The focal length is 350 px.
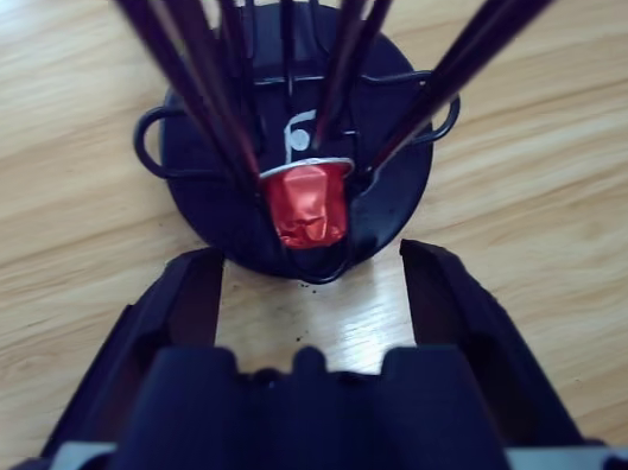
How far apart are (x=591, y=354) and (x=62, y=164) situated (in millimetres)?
248

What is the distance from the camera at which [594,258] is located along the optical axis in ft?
0.530

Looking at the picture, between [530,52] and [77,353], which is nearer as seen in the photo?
[77,353]

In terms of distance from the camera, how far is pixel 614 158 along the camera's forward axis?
0.164m

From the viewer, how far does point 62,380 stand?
141 millimetres

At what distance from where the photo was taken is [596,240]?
0.162 metres

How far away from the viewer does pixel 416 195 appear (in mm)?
148

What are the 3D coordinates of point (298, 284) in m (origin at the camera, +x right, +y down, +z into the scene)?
(-0.007, 0.021, 0.151)

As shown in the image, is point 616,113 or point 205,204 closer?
point 205,204

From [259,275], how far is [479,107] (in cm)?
12.1

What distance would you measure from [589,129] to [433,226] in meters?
0.084

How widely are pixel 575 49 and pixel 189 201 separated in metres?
0.183

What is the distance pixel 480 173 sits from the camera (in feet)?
0.522

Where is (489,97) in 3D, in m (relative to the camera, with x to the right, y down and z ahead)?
(0.077, -0.060, 0.161)

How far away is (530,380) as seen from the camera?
2.48 inches

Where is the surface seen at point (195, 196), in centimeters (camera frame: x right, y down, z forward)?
(-4.8, -1.5, 14.3)

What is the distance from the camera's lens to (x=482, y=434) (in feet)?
0.149

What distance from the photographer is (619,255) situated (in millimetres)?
163

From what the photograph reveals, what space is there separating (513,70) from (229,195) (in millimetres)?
135

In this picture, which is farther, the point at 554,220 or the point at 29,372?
the point at 554,220

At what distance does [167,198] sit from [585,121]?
7.40 inches
